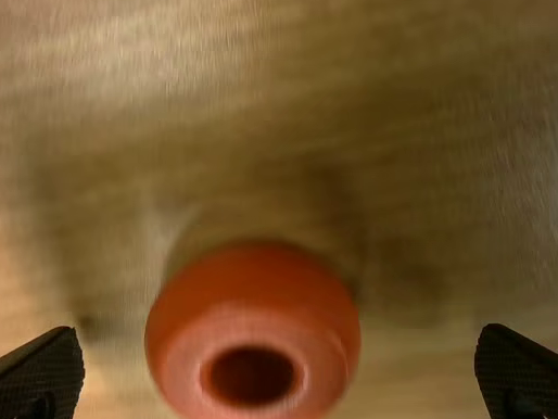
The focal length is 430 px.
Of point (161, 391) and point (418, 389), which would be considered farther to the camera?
point (418, 389)

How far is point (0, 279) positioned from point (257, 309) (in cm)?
6.0

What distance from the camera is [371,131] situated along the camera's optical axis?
0.256ft

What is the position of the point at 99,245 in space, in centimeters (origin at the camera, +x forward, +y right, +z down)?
(8.8, -3.8, 0.8)

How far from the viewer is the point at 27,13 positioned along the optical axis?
0.07 metres

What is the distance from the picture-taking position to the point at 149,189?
3.24 inches

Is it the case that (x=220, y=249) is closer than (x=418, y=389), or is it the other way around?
(x=220, y=249)

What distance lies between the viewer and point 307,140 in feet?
0.26

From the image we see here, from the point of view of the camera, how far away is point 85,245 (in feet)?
0.29

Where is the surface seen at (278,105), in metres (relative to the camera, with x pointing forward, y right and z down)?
(0.075, 0.000, -0.018)

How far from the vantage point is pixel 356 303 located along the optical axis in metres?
0.10

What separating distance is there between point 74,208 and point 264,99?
4.4 cm

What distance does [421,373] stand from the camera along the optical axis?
111 millimetres

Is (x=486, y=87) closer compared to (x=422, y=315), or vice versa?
(x=486, y=87)

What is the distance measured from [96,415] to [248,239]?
7.1 centimetres

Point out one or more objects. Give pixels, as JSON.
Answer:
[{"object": "orange ring", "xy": [251, 341]}]

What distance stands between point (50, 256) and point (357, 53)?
7.4 cm

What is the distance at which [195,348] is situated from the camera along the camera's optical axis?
0.08 meters
